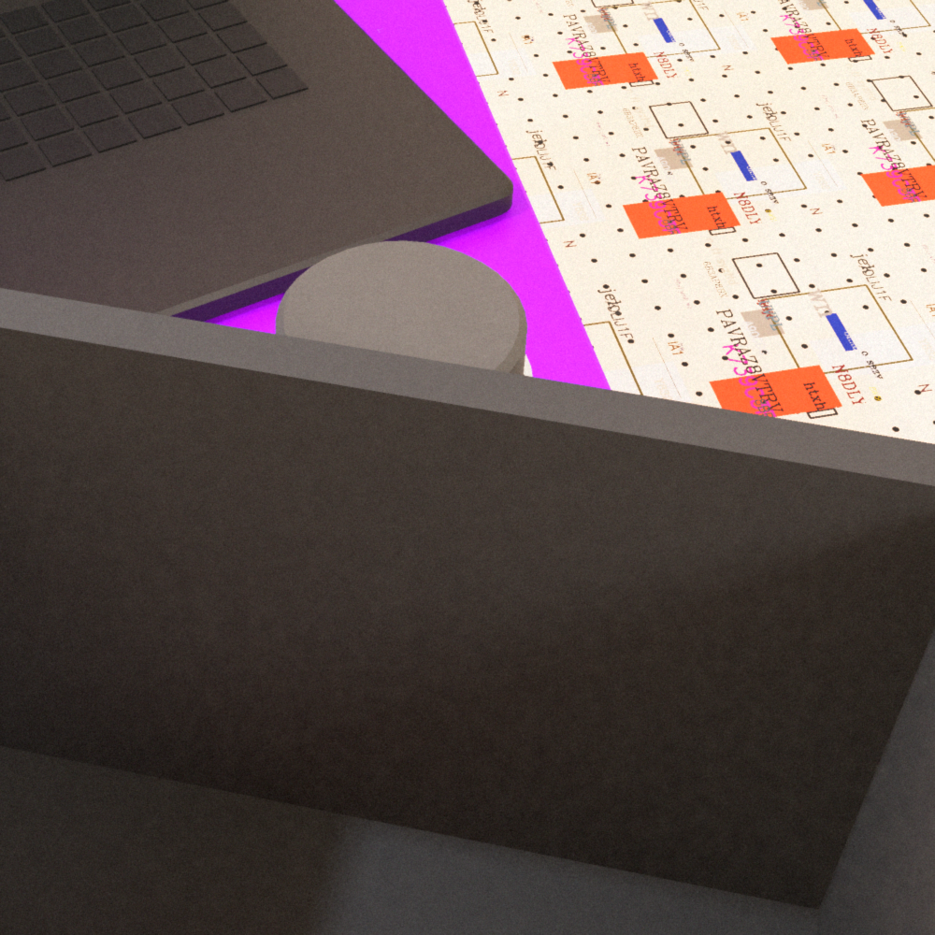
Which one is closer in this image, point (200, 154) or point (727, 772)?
point (727, 772)

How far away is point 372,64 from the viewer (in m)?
0.680

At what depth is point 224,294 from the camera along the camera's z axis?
22.85 inches

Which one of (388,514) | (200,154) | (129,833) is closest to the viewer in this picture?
(388,514)

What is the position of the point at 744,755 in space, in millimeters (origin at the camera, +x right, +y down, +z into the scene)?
(67, 69, 386)

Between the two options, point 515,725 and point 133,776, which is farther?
point 133,776

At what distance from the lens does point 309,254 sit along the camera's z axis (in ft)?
1.951

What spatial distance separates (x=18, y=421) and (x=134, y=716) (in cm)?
11.1

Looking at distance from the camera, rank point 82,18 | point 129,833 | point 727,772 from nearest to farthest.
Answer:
point 727,772
point 129,833
point 82,18

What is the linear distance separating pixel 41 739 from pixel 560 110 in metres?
1.402

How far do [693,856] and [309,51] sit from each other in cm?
40.2

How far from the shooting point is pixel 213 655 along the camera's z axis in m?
0.401

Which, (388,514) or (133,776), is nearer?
(388,514)

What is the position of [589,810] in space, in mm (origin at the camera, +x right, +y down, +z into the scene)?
(32, 89, 418)

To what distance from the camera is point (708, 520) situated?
1.079 feet

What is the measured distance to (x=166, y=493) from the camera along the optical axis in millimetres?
358

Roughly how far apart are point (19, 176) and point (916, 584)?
0.415m

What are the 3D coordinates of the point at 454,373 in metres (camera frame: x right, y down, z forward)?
(-0.003, -0.019, 0.325)

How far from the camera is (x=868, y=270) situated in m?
1.589

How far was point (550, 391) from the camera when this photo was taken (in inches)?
12.71

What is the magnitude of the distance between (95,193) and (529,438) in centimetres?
34.6

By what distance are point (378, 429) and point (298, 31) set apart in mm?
412

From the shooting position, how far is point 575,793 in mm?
413
